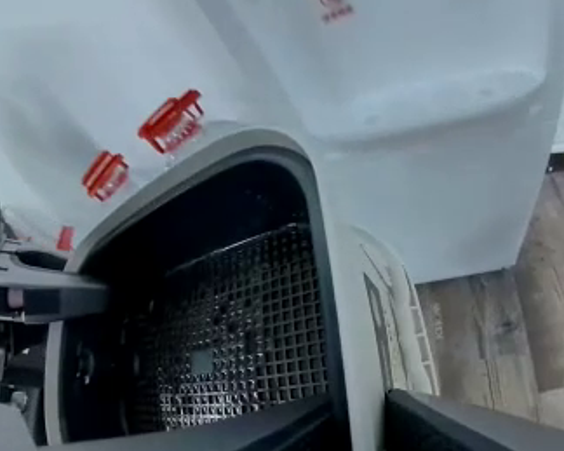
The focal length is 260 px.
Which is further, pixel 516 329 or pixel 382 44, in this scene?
pixel 516 329

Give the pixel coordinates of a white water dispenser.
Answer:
(394, 9)

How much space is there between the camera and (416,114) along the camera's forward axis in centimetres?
21.3

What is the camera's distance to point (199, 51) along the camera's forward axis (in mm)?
497

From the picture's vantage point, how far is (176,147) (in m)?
0.452

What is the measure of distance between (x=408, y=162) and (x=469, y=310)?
0.383 metres

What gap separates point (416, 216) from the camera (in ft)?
1.102

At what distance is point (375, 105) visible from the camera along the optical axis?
23.7cm

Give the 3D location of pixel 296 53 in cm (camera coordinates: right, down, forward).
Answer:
(0.4, -15.1, 21.9)

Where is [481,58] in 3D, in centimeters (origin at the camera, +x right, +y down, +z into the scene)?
(15.9, -15.8, 17.1)

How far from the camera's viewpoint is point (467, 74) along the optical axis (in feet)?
0.608

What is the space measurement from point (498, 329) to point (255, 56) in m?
0.587

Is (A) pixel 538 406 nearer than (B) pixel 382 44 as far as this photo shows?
No

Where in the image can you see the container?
(220, 324)

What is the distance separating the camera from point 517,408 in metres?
0.273

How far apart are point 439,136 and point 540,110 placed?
0.107m

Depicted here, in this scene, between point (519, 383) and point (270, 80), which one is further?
point (519, 383)

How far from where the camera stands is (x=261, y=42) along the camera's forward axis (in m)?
0.216

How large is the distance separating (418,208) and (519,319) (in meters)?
0.349
